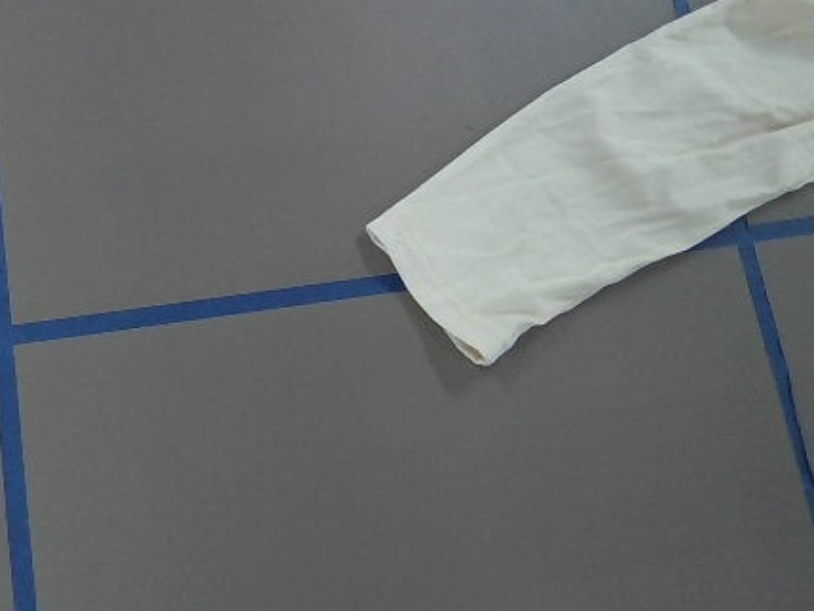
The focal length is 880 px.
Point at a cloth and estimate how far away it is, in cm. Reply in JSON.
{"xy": [750, 97], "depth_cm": 50.5}
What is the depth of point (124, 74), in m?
0.466
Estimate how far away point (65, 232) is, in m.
0.444
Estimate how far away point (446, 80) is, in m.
0.488
